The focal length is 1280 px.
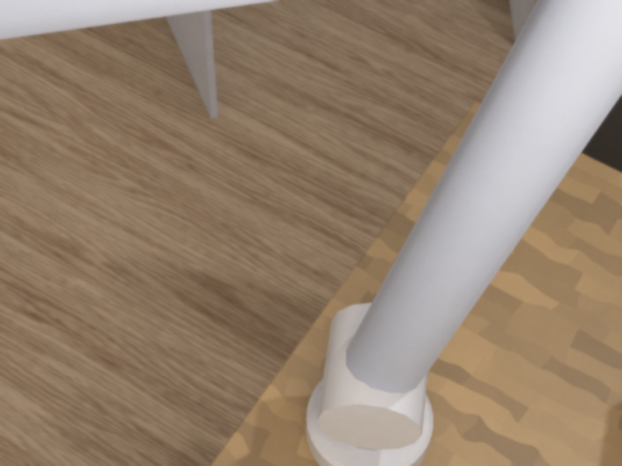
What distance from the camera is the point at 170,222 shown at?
2454 mm

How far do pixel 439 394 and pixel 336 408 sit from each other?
0.659 ft

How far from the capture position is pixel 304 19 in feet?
8.996

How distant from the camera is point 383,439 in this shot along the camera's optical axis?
112.1 centimetres

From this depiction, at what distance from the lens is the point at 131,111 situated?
2.598 meters

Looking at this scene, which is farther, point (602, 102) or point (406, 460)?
point (406, 460)

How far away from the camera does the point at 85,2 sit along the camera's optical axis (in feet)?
2.296

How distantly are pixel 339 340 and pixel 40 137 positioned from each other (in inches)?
61.84

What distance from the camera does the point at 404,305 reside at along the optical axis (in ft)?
3.164

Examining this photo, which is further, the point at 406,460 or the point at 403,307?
the point at 406,460

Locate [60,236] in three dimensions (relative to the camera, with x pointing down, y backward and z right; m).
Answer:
(0.007, -2.432, -0.478)

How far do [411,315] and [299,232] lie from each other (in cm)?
148.6

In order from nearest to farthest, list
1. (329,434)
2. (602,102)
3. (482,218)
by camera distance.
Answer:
(602,102) → (482,218) → (329,434)

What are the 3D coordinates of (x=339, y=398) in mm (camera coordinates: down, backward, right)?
(140, -1080, 24)

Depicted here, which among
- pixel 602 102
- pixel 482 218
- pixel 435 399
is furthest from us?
pixel 435 399

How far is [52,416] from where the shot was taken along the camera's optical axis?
2.231 meters

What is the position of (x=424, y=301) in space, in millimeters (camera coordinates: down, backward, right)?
(51, -943, 84)

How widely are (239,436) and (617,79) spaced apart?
2.070 feet

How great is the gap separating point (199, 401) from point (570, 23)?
165.3 cm

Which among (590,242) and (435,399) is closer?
(435,399)

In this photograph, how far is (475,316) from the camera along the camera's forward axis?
130.1 cm

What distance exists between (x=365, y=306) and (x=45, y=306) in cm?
134.1

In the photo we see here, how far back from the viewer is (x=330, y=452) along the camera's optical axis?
1181 mm
